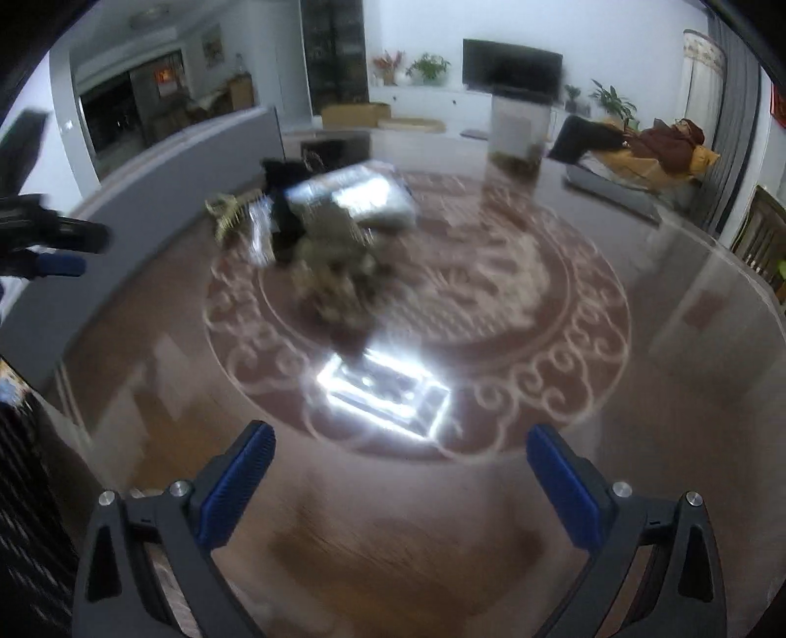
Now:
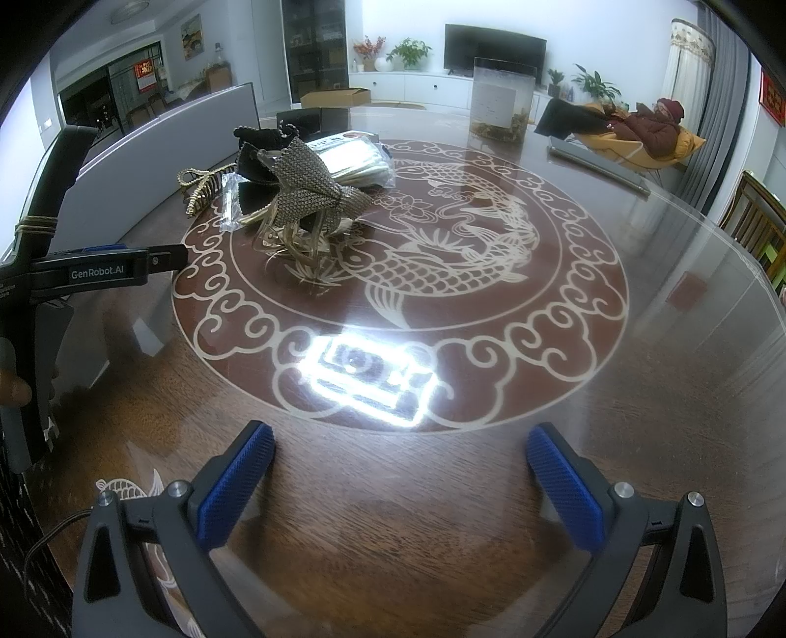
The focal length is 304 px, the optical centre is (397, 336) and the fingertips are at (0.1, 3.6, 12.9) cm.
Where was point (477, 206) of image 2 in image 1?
[492, 245]
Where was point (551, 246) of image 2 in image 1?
[560, 287]
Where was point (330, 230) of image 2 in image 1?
[355, 271]
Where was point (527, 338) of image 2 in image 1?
[530, 381]
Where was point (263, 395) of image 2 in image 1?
[294, 424]
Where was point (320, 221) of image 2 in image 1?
[347, 266]
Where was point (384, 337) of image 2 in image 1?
[402, 376]
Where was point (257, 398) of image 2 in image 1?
[289, 426]
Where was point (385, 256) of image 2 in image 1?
[406, 299]
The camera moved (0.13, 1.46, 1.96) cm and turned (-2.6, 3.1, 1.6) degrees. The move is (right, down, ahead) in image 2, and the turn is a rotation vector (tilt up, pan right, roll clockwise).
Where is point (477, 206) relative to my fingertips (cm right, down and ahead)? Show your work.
In image 1: (492, 245)
Lens distortion: too large to triangulate
Depth by eye ≈ 21.8 cm
Right of the camera ≈ 6.3 cm
Down from the camera ≈ -10.3 cm
From the fingertips = (right, down, depth) − fingertips = (6.3, -10.3, 21.8) − (0.1, 3.6, 12.9) = (6.2, -13.9, 8.9) cm
Between the fingers? no
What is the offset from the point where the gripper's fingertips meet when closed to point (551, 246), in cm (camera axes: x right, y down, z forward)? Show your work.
In image 1: (560, 287)
Lens distortion: too large to triangulate
Depth by eye ≈ 19.1 cm
Right of the camera ≈ 11.1 cm
Down from the camera ≈ -6.5 cm
From the fingertips = (right, down, depth) − fingertips = (11.1, -6.5, 19.1) − (0.1, 3.6, 12.9) = (11.0, -10.1, 6.2) cm
Between the fingers? no
